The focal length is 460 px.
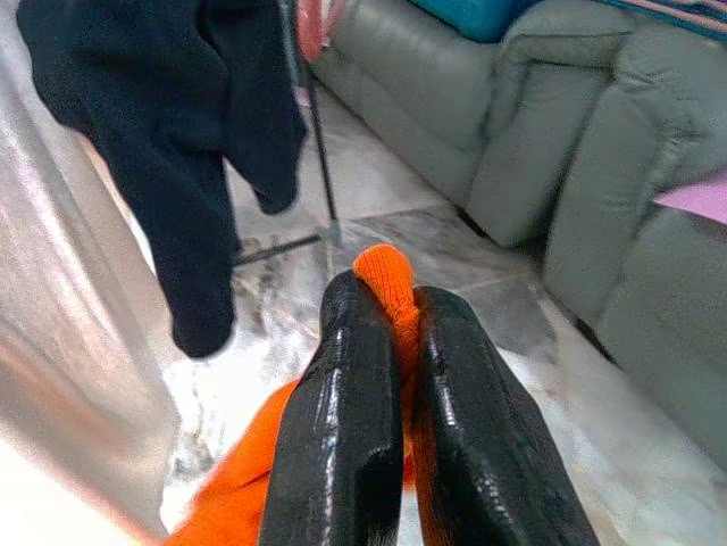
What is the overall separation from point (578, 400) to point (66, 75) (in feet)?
3.073

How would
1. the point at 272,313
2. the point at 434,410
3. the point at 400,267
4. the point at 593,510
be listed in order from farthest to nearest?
the point at 272,313
the point at 593,510
the point at 400,267
the point at 434,410

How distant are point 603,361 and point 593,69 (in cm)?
57.0

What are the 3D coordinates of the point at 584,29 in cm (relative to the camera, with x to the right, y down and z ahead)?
(37.4, -41.7, 78.3)

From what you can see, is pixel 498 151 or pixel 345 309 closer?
pixel 345 309

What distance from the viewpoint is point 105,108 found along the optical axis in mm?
287

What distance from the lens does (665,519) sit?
78.0cm

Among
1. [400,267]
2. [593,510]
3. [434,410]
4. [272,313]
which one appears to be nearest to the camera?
[434,410]

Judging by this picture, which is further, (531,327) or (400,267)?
(531,327)

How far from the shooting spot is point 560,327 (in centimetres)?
101.4

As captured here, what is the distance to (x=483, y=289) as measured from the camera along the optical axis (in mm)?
1080

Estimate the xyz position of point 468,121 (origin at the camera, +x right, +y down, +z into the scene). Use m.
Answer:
(0.220, -0.326, 0.987)

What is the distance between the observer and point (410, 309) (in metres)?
0.080

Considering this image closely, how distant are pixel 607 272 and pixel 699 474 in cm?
39.7

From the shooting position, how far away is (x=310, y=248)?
114.5 centimetres

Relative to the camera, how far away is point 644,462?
2.733 ft

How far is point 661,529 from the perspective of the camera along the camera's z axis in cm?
77.0

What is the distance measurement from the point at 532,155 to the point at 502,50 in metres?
0.207

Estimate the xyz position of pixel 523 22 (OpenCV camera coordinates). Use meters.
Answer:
(0.287, -0.458, 0.836)

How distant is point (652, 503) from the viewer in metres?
0.793

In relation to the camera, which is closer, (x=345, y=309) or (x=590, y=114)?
(x=345, y=309)

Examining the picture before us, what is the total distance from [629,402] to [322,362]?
3.331 ft

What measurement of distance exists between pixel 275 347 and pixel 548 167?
653 millimetres
